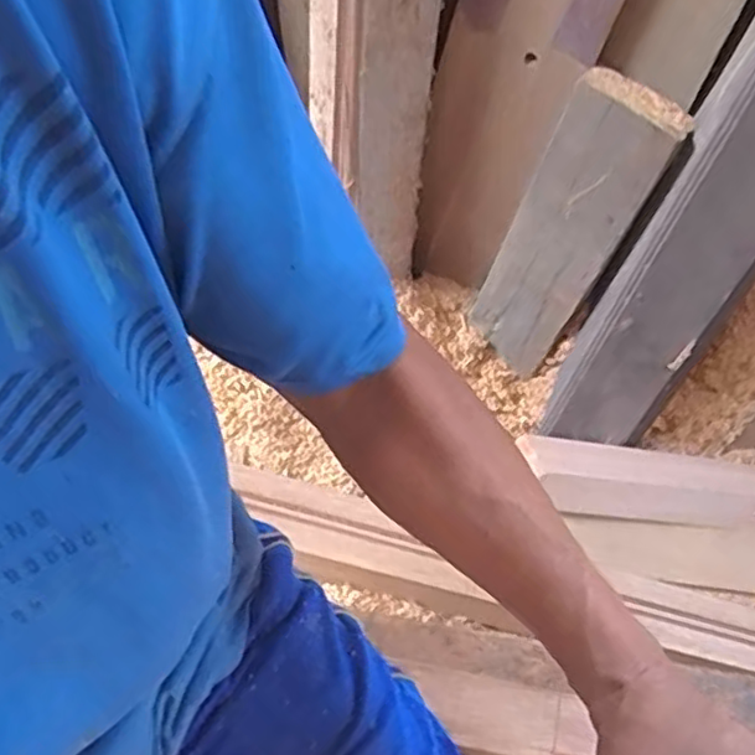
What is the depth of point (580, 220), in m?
0.893
